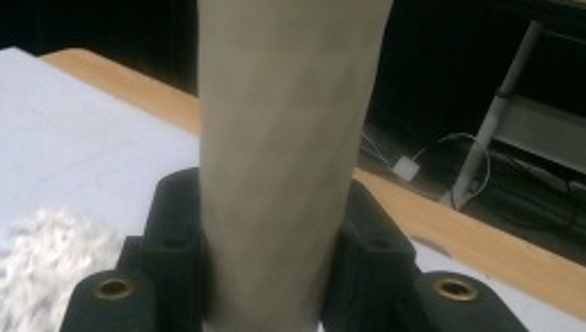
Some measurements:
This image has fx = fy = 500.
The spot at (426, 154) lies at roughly 1827 millimetres from the camera.
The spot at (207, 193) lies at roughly 79 millimetres from the camera.
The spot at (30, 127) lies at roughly 450 millimetres from the camera.
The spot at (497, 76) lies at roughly 1599 millimetres from the camera.
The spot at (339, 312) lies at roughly 84 millimetres from the camera.
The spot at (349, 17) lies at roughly 64 millimetres from the camera.
